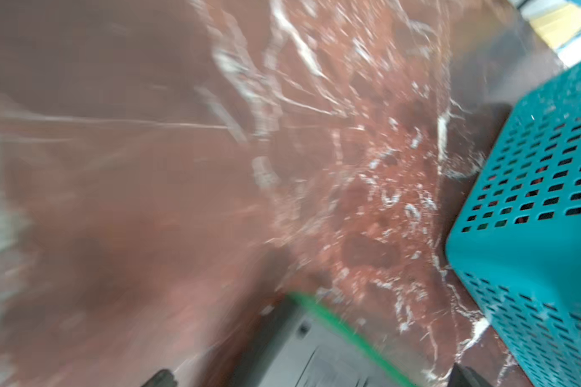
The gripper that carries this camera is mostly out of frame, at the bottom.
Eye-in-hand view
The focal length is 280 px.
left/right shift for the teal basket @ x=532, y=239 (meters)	0.124 to the right
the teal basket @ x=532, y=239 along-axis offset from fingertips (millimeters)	76
